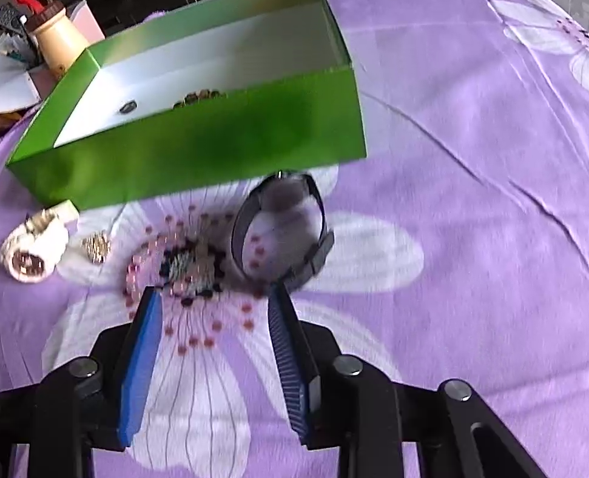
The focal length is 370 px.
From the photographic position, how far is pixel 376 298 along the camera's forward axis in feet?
0.628

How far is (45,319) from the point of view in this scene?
22.5 centimetres

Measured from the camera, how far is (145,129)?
21.3 centimetres

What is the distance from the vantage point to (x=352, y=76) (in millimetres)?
191

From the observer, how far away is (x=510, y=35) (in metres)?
0.293

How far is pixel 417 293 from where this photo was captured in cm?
18.8

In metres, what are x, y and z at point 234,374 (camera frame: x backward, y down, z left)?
(-0.184, 0.071, 0.029)

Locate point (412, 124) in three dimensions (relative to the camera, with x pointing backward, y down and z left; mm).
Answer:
(-255, -80, -89)

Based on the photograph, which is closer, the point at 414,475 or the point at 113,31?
the point at 414,475

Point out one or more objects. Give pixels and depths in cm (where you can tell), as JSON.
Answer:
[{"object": "black band", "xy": [281, 232]}, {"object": "green box", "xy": [199, 147], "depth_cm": 22.9}, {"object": "cream bead bracelet", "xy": [36, 247]}, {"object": "brown lid", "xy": [45, 16], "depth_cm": 33.4}, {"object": "ring", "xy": [128, 106]}, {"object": "purple flowered cloth", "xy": [497, 232], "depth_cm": 19.4}]

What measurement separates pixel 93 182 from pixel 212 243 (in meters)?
0.110

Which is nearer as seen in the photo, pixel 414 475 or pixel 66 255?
pixel 414 475

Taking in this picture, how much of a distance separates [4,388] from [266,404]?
194mm

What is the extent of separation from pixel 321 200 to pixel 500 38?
0.896ft

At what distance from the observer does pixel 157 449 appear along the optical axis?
6.47 inches

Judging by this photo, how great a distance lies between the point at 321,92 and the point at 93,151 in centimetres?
15.8

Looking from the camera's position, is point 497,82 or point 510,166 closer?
point 510,166

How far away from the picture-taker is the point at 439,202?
21.4 cm
